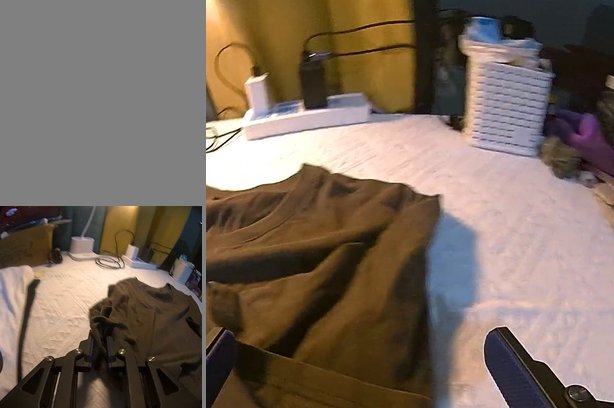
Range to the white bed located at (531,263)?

227 mm

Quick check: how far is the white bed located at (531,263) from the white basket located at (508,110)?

194 mm

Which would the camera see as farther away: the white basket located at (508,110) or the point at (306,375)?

the white basket located at (508,110)

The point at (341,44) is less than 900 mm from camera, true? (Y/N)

Y

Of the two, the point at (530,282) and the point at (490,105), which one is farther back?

the point at (490,105)

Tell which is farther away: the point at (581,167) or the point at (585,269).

the point at (581,167)

